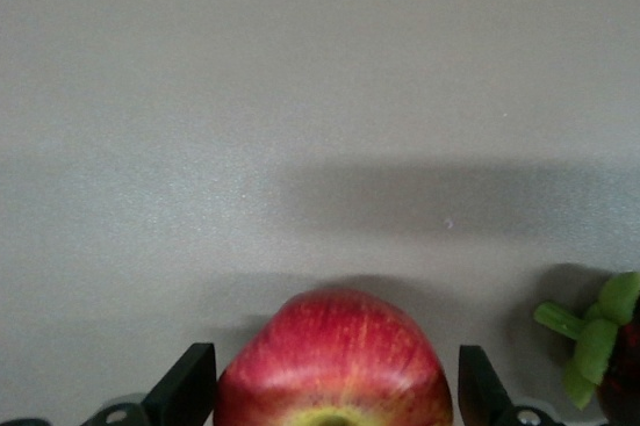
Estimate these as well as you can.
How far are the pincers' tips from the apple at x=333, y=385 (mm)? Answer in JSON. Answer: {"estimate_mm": 48}
